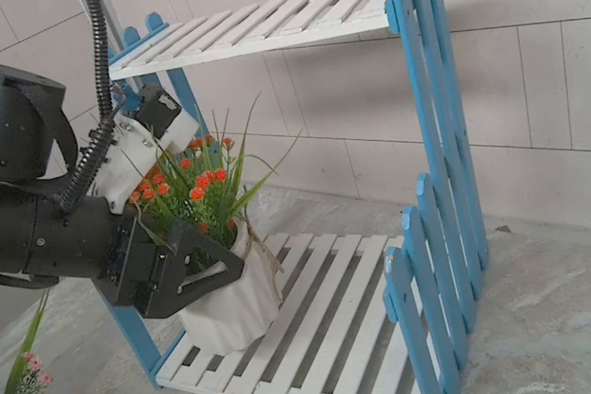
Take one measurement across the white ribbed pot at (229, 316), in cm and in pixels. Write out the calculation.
Real size: about 10.7 cm
Opposite edges: (203, 349), (270, 253)
Size in pixels = sqrt((270 - 203)^2 + (349 - 253)^2) = 117 px
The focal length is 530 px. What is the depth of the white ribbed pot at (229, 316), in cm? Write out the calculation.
Distance = focal length * real size / size in pixels = 530 * 10.7 / 117 = 48.5 cm
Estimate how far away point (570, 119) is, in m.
0.50
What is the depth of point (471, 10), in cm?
51.0
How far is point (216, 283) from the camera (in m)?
0.45
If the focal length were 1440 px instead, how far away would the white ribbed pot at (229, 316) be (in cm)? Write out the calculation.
Distance = focal length * real size / size in pixels = 1440 * 10.7 / 117 = 131.7 cm
